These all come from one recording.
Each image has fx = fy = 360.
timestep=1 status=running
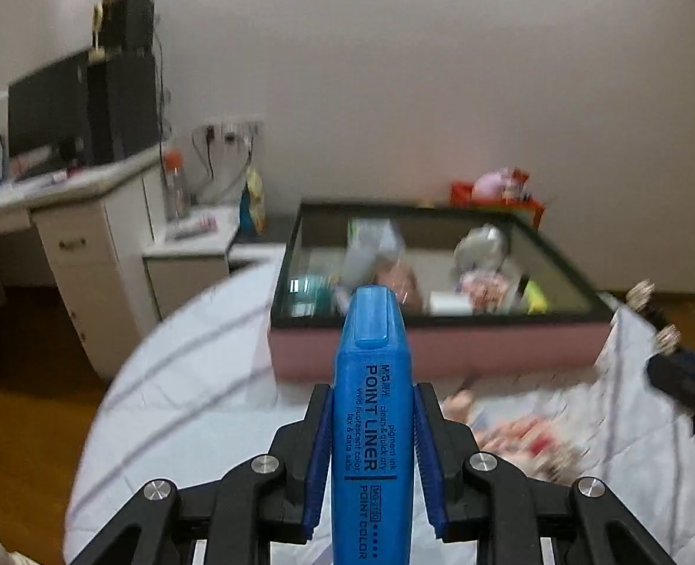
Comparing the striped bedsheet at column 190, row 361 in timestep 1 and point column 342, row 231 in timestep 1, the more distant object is point column 342, row 231 in timestep 1.
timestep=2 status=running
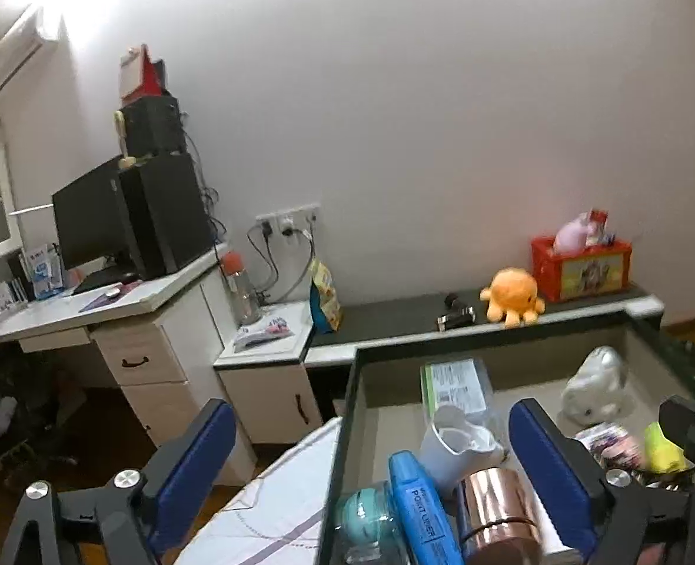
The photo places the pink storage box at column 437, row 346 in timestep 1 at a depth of 24.4 cm.
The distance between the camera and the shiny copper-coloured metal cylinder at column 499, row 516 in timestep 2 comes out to 15.1 cm.
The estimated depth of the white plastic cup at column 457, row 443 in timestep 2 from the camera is 21.3 cm.
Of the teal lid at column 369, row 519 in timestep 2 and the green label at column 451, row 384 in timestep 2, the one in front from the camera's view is the teal lid.
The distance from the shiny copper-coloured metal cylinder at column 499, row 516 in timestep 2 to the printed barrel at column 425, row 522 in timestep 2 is 4.1 cm.
